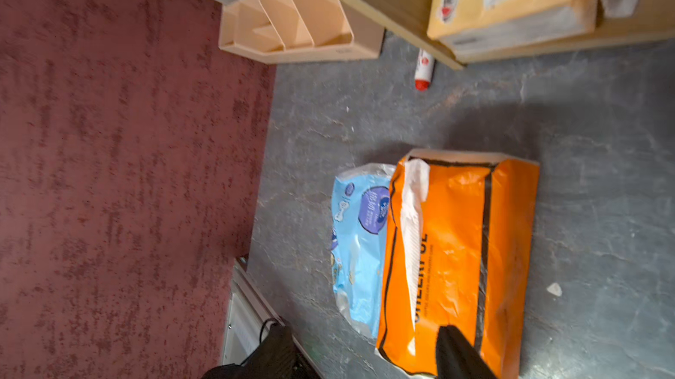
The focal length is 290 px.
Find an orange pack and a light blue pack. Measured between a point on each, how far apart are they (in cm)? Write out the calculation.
Orange pack: pixel (456, 249), depth ~ 18.0 cm
Light blue pack: pixel (359, 240), depth ~ 29.5 cm
Offset in the image plane ~ 6.3 cm
Depth offset = 29.5 - 18.0 = 11.5 cm
Distance = sqrt(offset in the image plane**2 + depth offset**2) = sqrt(6.3**2 + 11.5**2) = 13.1 cm
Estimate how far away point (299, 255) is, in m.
0.459
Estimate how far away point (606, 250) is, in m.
0.188
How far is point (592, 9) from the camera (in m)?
0.165
